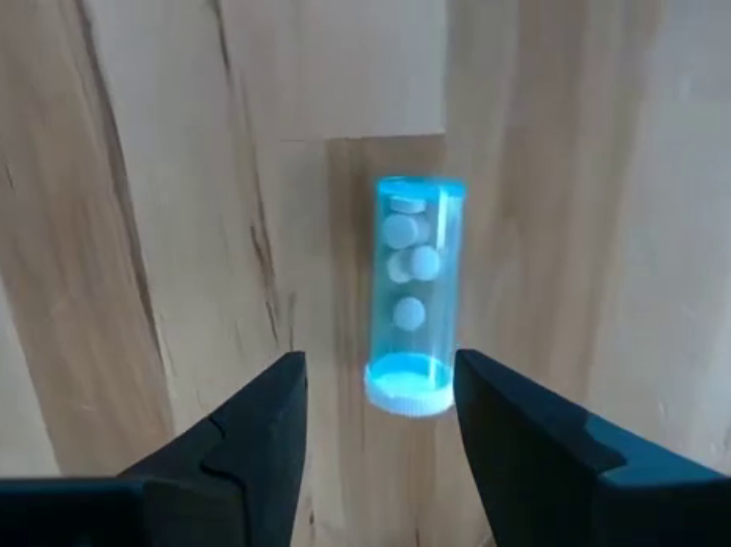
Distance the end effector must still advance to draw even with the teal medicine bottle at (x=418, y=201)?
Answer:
3.5 centimeters.
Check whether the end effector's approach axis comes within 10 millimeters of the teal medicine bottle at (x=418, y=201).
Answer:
No.
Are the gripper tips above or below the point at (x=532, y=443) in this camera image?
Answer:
Above.
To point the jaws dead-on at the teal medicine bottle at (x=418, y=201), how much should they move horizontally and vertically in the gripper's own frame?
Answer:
Right by 1.0 centimeters, then up by 2.9 centimeters.
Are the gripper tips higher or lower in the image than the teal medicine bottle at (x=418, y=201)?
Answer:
Lower.
